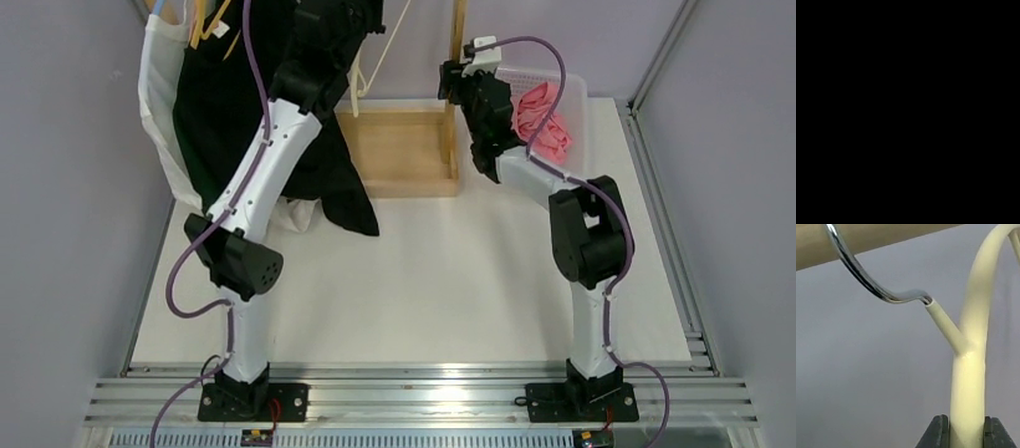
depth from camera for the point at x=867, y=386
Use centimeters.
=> Close to 41.9 centimeters.
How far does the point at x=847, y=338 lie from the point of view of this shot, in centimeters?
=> Close to 38.6 centimeters.
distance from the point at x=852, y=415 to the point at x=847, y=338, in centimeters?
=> Around 9.6 centimeters, point to point.
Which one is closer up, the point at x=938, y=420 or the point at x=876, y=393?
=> The point at x=938, y=420 is closest.
